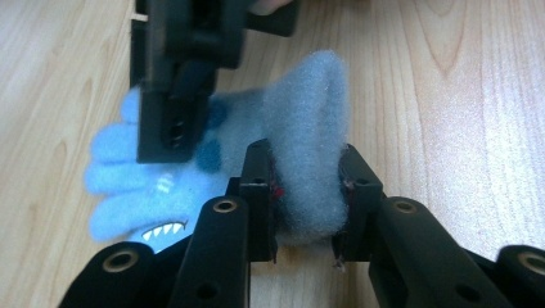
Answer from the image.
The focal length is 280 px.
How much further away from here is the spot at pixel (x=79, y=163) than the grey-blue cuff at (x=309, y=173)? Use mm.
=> 90 mm
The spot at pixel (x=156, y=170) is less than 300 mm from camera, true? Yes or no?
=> yes
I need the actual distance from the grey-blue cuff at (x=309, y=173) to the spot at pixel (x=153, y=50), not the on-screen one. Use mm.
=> 58 mm
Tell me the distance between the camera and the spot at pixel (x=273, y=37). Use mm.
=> 154 mm
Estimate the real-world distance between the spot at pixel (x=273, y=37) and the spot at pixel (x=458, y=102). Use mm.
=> 96 mm
